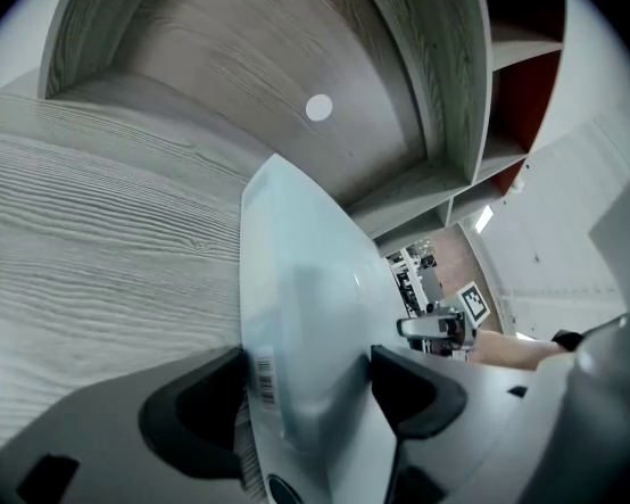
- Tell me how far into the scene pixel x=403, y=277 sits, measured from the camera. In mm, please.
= 3117
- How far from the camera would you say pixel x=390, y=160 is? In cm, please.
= 41.0
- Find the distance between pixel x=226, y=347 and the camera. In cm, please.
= 9.3
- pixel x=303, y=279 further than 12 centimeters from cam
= no
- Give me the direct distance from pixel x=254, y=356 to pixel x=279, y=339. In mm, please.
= 22
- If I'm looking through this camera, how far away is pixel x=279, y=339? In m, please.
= 0.062
